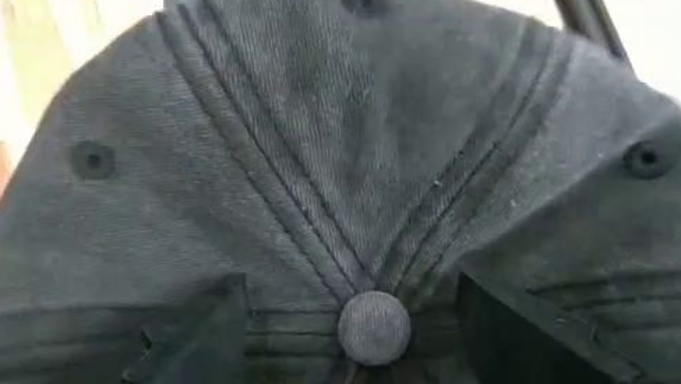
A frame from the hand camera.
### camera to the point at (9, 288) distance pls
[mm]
Approximately 102 mm.

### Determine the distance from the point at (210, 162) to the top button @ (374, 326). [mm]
Approximately 56 mm.

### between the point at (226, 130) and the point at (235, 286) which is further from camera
The point at (226, 130).

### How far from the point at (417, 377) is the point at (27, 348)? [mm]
Approximately 91 mm.

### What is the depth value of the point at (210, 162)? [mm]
Approximately 112 mm.

